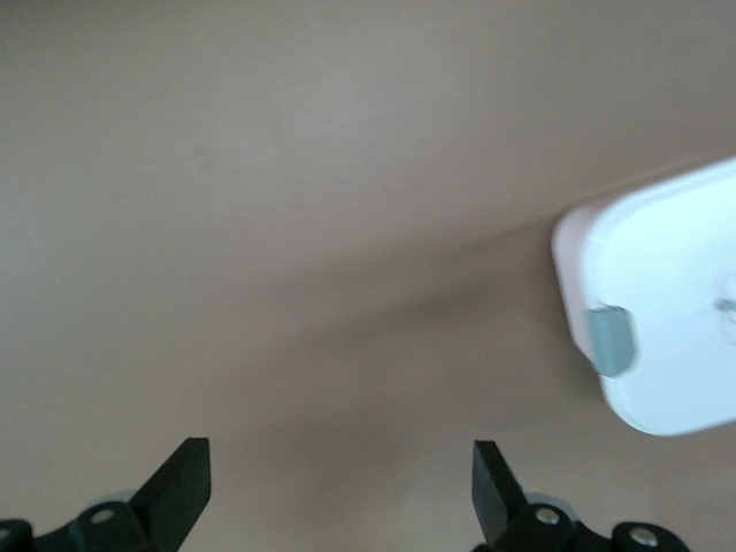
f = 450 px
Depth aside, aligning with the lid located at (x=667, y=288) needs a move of 27.5 cm to the right and 3.5 cm up.
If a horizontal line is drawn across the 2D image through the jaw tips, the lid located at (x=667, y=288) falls above it.
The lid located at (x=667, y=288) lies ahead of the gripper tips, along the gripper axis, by 23.6 cm.
